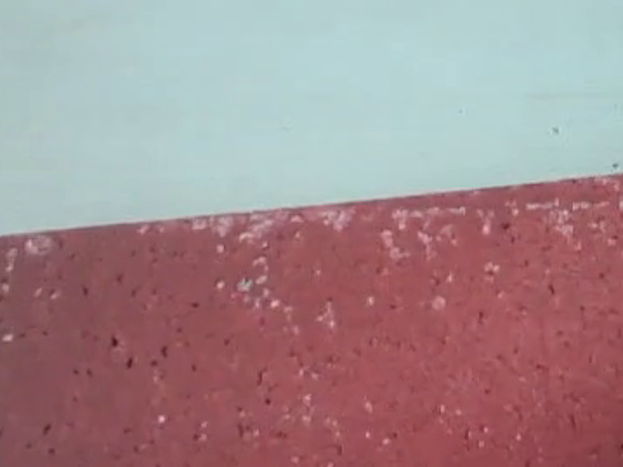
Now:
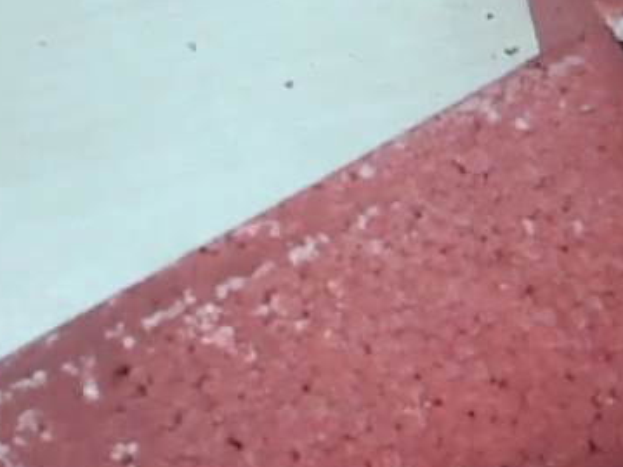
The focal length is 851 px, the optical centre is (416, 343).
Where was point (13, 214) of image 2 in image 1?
hidden
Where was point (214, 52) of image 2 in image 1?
[571, 143]
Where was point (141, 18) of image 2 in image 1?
[528, 114]
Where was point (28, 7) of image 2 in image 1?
[457, 94]
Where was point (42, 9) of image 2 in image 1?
[466, 97]
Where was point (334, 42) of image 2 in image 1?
out of view
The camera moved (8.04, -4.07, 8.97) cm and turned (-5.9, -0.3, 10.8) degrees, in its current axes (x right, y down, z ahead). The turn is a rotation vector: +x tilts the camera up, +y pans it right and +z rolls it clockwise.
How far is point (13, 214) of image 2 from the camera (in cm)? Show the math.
In image 1: hidden, so can't triangulate
Depth ≈ 18.2 cm
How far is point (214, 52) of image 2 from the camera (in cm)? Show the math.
In image 1: (571, 143)
Lens distortion: small
Corrected for the turn = (571, 143) rotated by (5.9, 0.3, -10.8) degrees = (531, 21)
Parallax in x = 531 − 214 = 317 px
Pixels from centre = 531 − 416 = 115 px
Depth = (focal length × move right − pixels from centre × move ahead) ÷ parallax = (851 × 8.04 − 115 × 8.97) ÷ 317 = (6842.04 − 1031.55) ÷ 317 = 5810.49 ÷ 317 = 18.3 cm
